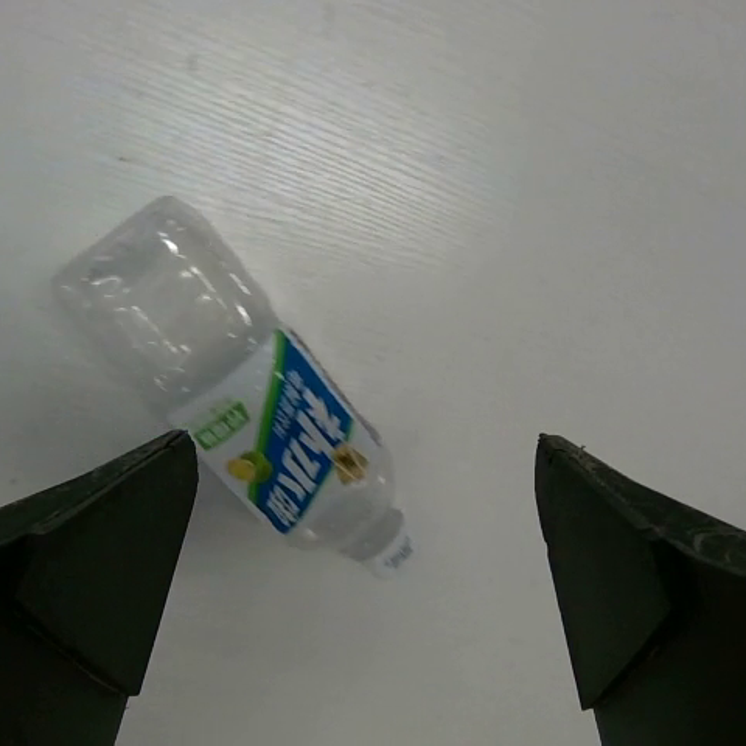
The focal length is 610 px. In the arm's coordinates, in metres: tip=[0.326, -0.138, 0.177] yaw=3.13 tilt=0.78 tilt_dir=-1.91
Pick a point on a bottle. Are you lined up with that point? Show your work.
Bottle: at (170, 303)
Where the gripper would land if it went straight down: (297, 384)
Offset right in the picture ≈ -0.046 m
Offset up in the picture ≈ 0.032 m
Picture right, in the arm's axes = (cos(yaw), sin(yaw)) = (cos(3.13), sin(3.13)) = (-1.000, 0.012)
Picture up, in the arm's axes = (-sin(yaw), cos(yaw)) = (-0.012, -1.000)
Move = offset right * picture right + offset up * picture up = -0.046 * (-1.000, 0.012) + 0.032 * (-0.012, -1.000) = (0.046, -0.033) m
Target = tip + move = (0.326, -0.138) + (0.046, -0.033) = (0.372, -0.171) m
Distance to move = sqrt(0.046^2 + (-0.033)^2) = 0.057 m
Lined up (within 0.02 m)? 0.057 >= 0.02, so no
